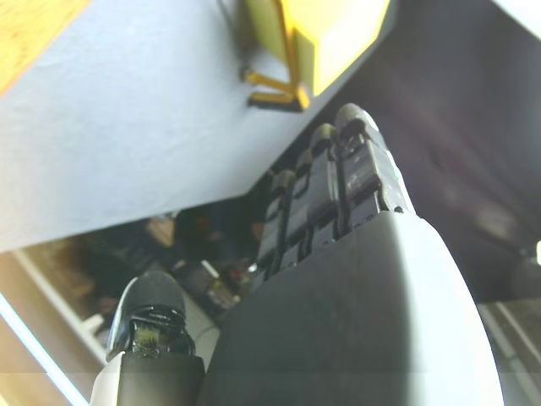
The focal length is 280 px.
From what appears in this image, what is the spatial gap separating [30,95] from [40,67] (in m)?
0.02

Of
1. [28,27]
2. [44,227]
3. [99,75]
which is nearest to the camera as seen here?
[28,27]

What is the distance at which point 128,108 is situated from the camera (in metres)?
0.28

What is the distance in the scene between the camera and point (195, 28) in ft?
0.84

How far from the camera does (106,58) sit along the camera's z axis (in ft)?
0.71

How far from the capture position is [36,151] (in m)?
0.24

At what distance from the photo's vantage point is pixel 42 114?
0.21m

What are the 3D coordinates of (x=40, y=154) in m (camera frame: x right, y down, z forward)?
(-0.218, -0.054, 0.240)

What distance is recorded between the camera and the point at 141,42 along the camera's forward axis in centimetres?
23.0

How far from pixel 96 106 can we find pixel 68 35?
0.07 m

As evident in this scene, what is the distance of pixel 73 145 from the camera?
0.859 ft

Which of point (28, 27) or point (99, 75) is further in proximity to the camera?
point (99, 75)

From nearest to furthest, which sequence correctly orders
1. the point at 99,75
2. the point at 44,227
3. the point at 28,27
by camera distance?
the point at 28,27
the point at 99,75
the point at 44,227

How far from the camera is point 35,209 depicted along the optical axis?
0.937ft

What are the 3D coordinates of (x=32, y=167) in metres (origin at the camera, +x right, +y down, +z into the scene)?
(-0.229, -0.044, 0.244)

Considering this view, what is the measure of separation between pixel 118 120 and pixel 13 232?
6.38 inches

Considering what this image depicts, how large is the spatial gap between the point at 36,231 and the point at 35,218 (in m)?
0.03

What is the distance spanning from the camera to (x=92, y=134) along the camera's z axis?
0.878ft

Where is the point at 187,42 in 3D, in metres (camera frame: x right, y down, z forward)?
(-0.097, -0.165, 0.264)

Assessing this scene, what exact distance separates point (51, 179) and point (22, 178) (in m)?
0.03

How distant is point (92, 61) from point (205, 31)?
0.11 meters

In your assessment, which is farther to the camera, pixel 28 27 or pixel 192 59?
pixel 192 59
